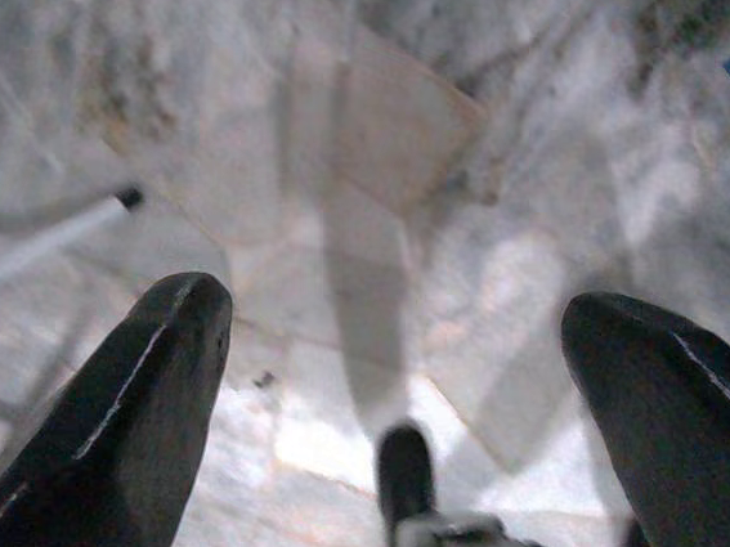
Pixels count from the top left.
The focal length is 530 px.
Operator: The surface at (x=395, y=500) or the surface at (x=601, y=252), farther from camera?
Robot: surface at (x=601, y=252)
Operator: Checking: how far is the surface at (x=206, y=418) from my camera right now, in millimeters? A rough figure will do. Just the number.
Robot: 89
Operator: please estimate depth for the surface at (x=599, y=196)
Answer in millimeters. A rough figure will do. Just the number.
Robot: 703
Operator: Work out how far the surface at (x=431, y=472) is from the camera's viewpoint. Answer in millimeters. A rough figure will do. Just the number.
Robot: 576
Operator: From this vantage point, how far off is the surface at (x=300, y=28), in millimeters? A rough figure will do. Just the number.
Robot: 756
Operator: What depth does the camera see the surface at (x=473, y=139) at, in millimeters? A rough figure will do. Just the number.
Robot: 719
Operator: How far apart, point to point, are the surface at (x=601, y=252) and the surface at (x=395, y=500), in millimeters? A rough figure will do. Just the number.
Robot: 414
